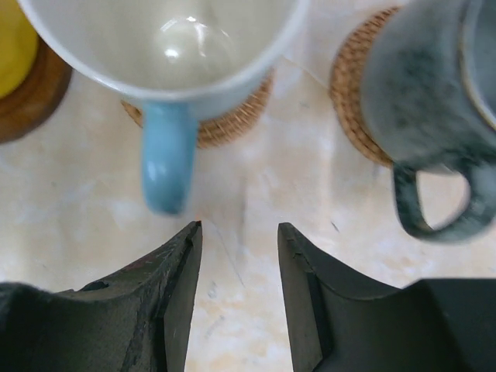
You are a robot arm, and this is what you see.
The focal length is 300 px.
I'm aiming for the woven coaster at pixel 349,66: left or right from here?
right
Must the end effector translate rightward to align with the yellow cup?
no
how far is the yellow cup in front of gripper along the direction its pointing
around 2.9 in
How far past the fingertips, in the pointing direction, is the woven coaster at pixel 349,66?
around 4.1 in
